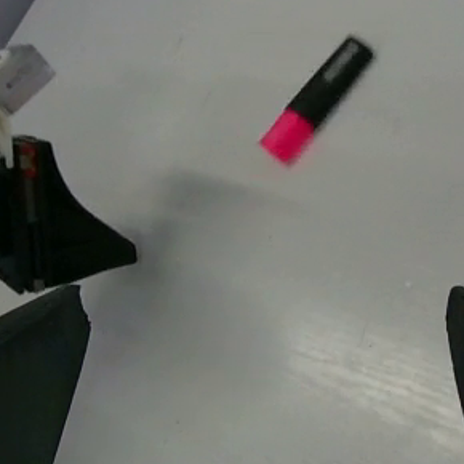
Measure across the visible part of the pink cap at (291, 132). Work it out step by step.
Physical size ≈ 3.5 cm
Edges: (273, 156), (303, 119)
Size in pixels = √((303 − 273)² + (156 − 119)²) = 48 px
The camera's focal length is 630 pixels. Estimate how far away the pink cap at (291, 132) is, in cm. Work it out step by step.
Depth = focal length × physical size ÷ size in pixels = 630 × 3.5 ÷ 48 = 45.9 cm
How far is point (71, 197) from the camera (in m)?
0.425
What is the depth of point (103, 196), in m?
0.548
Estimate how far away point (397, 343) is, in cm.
35.9
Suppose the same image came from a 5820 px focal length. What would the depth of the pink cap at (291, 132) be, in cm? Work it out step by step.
Depth = focal length × physical size ÷ size in pixels = 5820 × 3.5 ÷ 48 = 424.4 cm
